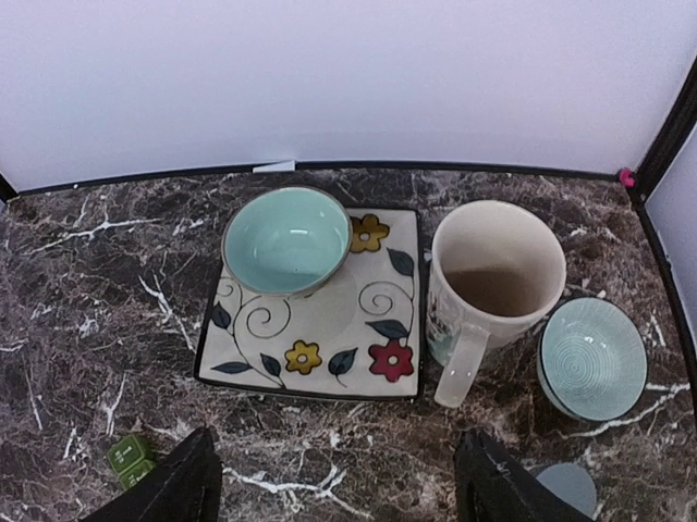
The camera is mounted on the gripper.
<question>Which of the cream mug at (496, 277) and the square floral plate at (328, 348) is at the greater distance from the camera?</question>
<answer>The square floral plate.</answer>
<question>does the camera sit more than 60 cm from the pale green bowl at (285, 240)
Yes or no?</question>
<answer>No.</answer>
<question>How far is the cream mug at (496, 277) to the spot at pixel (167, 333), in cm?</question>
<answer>32.8 cm.</answer>
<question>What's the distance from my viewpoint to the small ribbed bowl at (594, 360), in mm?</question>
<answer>282 mm.</answer>
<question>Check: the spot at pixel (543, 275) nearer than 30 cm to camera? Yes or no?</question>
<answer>Yes.</answer>
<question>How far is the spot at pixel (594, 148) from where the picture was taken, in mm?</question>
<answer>424 mm.</answer>
